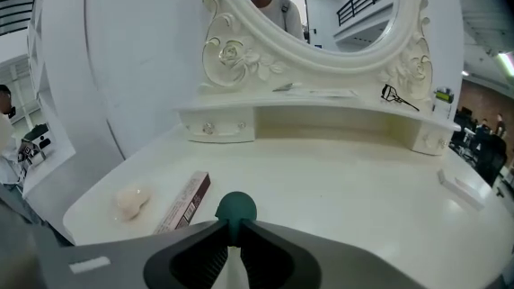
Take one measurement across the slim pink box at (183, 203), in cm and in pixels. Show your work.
Actual size ~ 2.6 cm
Edge pixels: (175, 198), (195, 211)
Size in the image = sqrt((195 - 175)**2 + (211 - 198)**2) = 24 px
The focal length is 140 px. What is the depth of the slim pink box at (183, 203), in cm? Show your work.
Distance from the camera = focal length * actual size / size in the image = 140 * 2.6 / 24 = 15.2 cm
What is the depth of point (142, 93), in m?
0.46
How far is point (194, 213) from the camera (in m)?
0.15
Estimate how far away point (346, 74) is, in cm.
23.9
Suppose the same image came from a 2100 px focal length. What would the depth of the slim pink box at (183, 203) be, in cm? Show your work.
Distance from the camera = focal length * actual size / size in the image = 2100 * 2.6 / 24 = 227.5 cm
